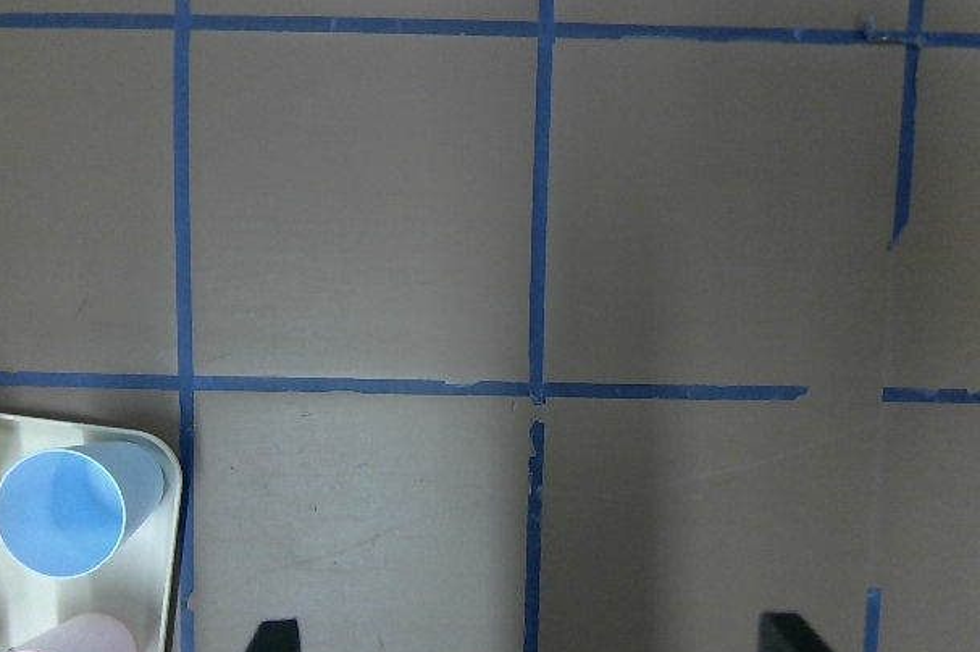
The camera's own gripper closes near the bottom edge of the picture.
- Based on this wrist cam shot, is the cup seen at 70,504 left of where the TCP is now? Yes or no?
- yes
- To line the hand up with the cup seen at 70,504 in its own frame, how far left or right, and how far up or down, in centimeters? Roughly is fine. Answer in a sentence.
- The alignment correction needed for the cup seen at 70,504 in the gripper's frame is 27 centimeters to the left and 7 centimeters down.
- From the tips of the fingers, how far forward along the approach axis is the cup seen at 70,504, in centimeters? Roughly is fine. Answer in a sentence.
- The approach depth from the fingertips to the cup seen at 70,504 is about 31 centimeters.
